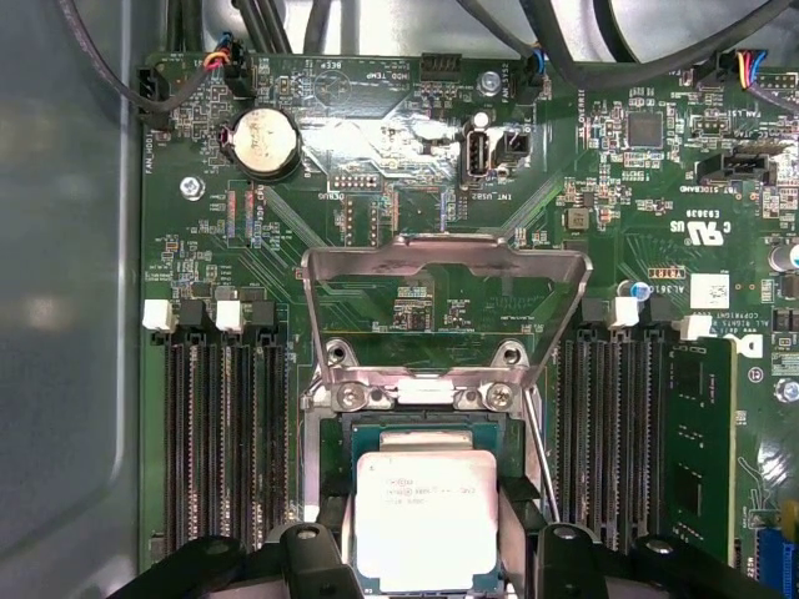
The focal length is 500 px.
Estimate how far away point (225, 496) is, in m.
0.156
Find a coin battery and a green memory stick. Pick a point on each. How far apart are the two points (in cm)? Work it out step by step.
Coin battery: pixel (265, 140), depth ≈ 15.3 cm
Green memory stick: pixel (699, 451), depth ≈ 14.0 cm
Offset in the image plane ≈ 15.8 cm
Depth offset = 15.3 − 14.0 = 1.3 cm
Straight-line distance = √(offset in the image plane² + depth offset²) = √(15.8² + 1.3²) = 15.9 cm
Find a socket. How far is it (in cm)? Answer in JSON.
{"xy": [333, 454], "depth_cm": 15.8}
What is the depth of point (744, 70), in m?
0.145
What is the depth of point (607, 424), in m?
0.159
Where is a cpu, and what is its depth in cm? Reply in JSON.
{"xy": [427, 517], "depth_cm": 14.9}
